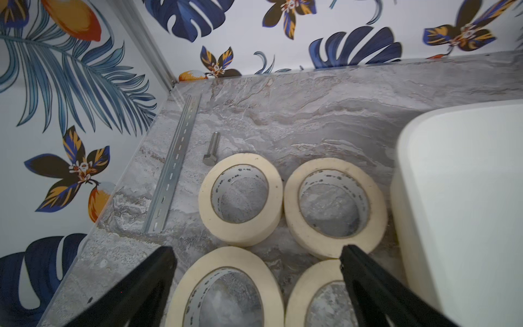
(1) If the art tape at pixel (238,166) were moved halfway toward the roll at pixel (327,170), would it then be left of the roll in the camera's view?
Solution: Yes
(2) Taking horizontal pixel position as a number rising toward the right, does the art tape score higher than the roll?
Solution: No
